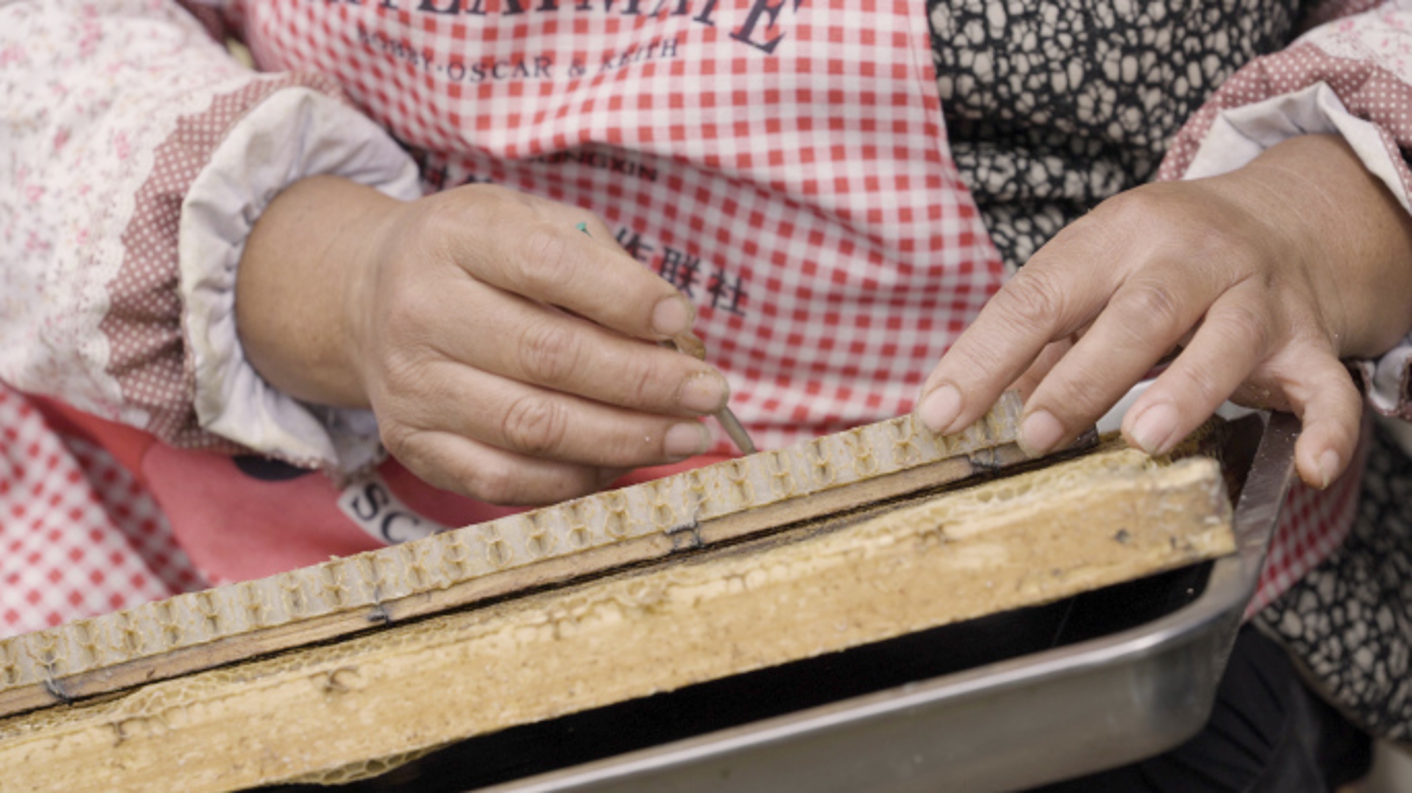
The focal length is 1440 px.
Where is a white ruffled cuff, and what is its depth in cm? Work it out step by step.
Location: (215, 263)
Opposite edges: (257, 449), (290, 89)
Size in pixels = sqrt((290 - 257)^2 + (449 - 89)^2) = 362 px
True size: about 13.0 cm
Depth = focal length * true size / size in pixels = 1440 * 13.0 / 362 = 51.7 cm
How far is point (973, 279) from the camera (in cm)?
50.7
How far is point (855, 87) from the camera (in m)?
0.48
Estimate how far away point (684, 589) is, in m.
0.29
